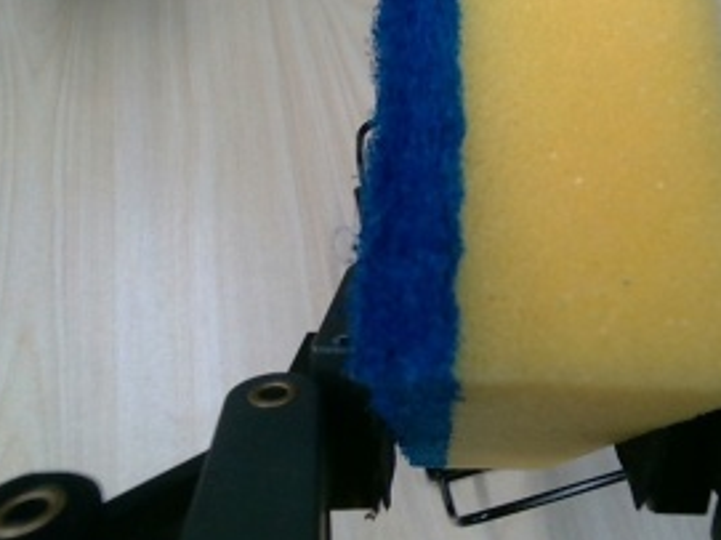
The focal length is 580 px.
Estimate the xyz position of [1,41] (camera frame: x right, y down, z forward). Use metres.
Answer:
(-0.188, -0.122, 0.330)

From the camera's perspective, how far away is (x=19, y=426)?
246mm

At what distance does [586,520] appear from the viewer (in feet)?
0.69

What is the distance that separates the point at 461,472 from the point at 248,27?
252 mm

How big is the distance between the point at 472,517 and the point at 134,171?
216 mm

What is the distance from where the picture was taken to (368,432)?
7.7 cm

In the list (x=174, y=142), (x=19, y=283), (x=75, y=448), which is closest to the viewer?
(x=75, y=448)

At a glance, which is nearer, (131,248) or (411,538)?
(411,538)

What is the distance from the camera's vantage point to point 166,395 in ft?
0.80

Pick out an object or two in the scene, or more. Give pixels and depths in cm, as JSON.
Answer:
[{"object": "sponge", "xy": [568, 190], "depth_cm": 4.7}]

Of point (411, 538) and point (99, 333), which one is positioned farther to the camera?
point (99, 333)

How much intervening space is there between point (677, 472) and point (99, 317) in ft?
0.79

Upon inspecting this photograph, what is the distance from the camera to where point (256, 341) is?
249 millimetres

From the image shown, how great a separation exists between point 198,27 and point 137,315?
0.537ft

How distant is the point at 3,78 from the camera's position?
319mm

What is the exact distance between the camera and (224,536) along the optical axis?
5.3cm

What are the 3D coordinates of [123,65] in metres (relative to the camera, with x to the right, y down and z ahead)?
(-0.122, -0.107, 0.317)

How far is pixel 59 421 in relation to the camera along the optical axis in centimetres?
24.5
